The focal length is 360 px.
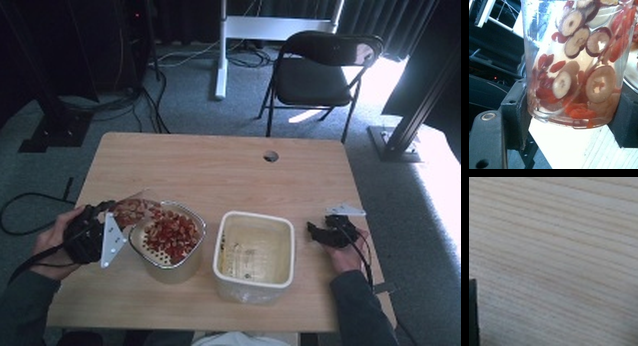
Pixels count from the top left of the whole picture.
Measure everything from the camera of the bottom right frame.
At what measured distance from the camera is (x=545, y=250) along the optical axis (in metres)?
0.13

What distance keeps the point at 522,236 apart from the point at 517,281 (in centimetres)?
1.9

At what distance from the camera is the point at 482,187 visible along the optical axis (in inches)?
5.79

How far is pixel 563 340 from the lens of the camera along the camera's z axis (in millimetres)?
111

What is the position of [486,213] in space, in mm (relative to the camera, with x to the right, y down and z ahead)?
(-26, -18, 139)

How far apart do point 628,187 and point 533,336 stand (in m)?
0.08

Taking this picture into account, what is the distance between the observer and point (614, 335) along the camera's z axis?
11.3 centimetres

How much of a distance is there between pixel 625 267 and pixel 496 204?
0.06 meters

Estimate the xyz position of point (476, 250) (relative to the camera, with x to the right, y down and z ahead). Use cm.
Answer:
(-2.8, -0.4, 12.9)

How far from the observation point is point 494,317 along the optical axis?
0.376 feet

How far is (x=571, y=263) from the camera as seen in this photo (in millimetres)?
128

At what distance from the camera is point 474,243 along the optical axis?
0.430 feet

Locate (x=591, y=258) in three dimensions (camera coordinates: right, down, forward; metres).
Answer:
(0.013, -0.001, 0.129)

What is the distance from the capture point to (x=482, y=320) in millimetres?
114

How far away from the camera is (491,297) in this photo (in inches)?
4.67

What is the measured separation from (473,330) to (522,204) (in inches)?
2.71

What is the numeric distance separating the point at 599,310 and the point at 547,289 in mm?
19

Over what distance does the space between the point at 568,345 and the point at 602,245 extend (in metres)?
0.04
